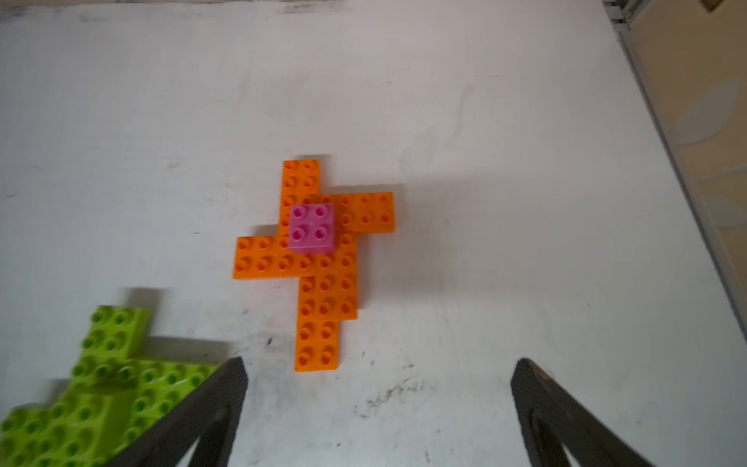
gripper aperture needed for the small pink brick (centimeters)?
3.5
Find the depth of the small pink brick. [centimeters]
19.6
Depth reading at the lime green cross at <101, 388> (centimeters)?
17.9
If I'm looking through this camera, how far away is the orange cross at <323, 283> (centimeters)?
20.3
